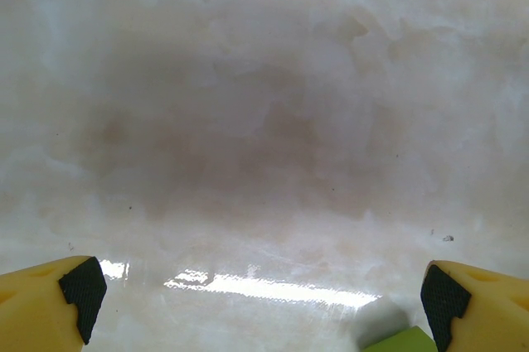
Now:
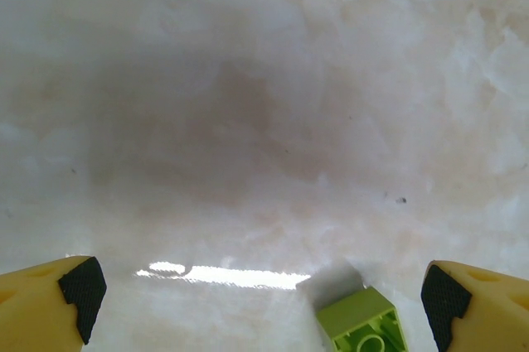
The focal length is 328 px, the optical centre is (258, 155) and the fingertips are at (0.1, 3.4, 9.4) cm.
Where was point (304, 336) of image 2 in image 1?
out of view
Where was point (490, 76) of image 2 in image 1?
out of view
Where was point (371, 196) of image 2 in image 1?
[417, 233]
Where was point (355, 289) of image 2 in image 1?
[400, 328]
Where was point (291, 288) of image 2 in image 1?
[334, 324]
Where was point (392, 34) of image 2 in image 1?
[441, 72]
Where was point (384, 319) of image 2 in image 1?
out of view
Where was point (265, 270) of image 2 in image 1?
[308, 302]
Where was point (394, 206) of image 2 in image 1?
[440, 244]
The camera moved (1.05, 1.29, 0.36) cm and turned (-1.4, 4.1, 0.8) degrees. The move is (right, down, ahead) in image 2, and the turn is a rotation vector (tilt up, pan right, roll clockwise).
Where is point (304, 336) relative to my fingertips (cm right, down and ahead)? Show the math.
In image 1: out of view, so can't triangulate
Depth: about 15.6 cm
Right of the camera = (x - centre x) * depth / focal length = (304 - 258) * 15.6 / 328 = 2.2 cm
Down from the camera = (y - centre y) * depth / focal length = (336 - 155) * 15.6 / 328 = 8.6 cm
From the fingertips = (right, down, depth) - fingertips = (2.2, 8.6, 15.6) - (0.1, 3.4, 9.4) = (2.1, 5.2, 6.2) cm
Is that point where the fingertips would close? no
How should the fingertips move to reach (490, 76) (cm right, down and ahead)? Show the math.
In image 1: out of view, so can't triangulate
Depth: about 16.5 cm
Right of the camera: about 11.8 cm
Down from the camera: about -4.1 cm
From the fingertips = (right, down, depth) - fingertips = (11.8, -4.1, 16.5) - (0.1, 3.4, 9.4) = (11.7, -7.5, 7.1) cm
Is that point where the fingertips would close? no
